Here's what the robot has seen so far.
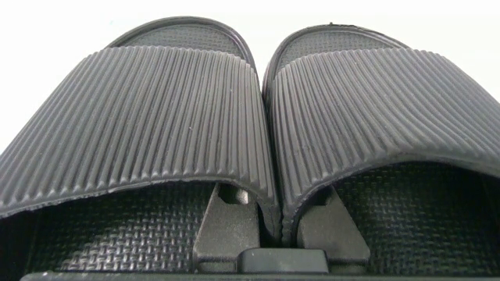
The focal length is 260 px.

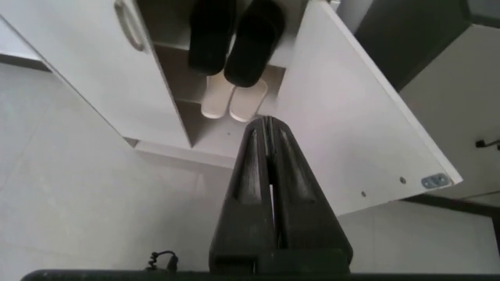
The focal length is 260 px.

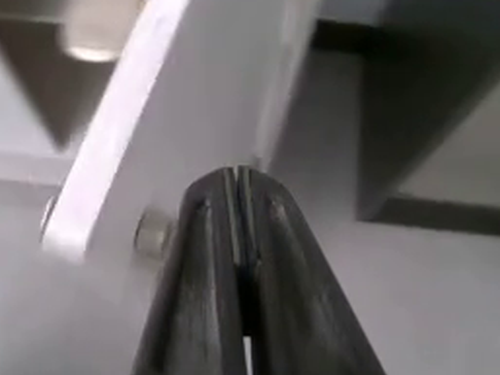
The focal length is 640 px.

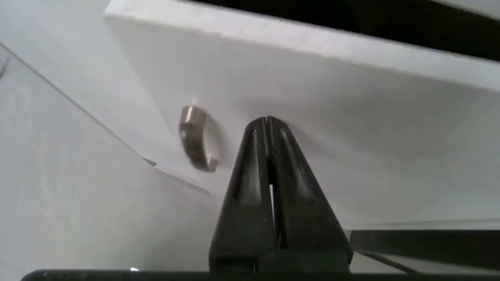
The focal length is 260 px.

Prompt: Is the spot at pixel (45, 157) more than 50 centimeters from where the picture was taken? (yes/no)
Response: Yes.

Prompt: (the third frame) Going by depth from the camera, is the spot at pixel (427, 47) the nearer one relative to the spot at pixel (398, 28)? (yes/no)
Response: Yes.

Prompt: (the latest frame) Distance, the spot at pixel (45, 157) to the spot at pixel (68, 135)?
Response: Straight line: 9.5 centimeters.

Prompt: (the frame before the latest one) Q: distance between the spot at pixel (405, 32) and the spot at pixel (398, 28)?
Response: Just about 5.0 centimeters.

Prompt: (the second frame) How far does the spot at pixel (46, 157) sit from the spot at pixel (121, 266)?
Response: ~53.3 centimeters

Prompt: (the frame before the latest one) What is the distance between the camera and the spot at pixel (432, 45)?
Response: Looks like 71.5 centimeters.

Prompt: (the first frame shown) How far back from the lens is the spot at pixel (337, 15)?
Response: 33.8 centimeters.

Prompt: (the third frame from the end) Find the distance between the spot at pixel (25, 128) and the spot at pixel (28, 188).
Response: Around 26.1 centimeters, point to point.

